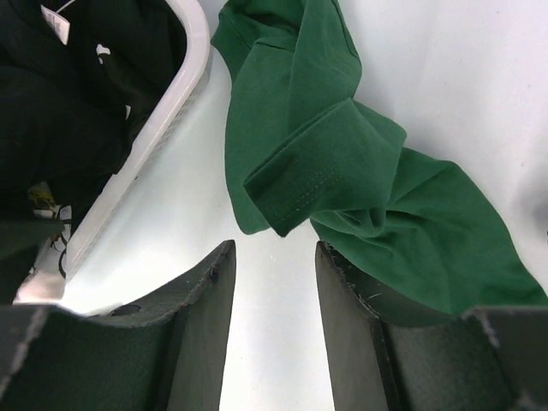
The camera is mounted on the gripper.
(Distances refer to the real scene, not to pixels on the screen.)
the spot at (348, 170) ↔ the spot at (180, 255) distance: 0.248 meters.
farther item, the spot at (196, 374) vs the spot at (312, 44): The spot at (312, 44).
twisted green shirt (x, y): (342, 171)
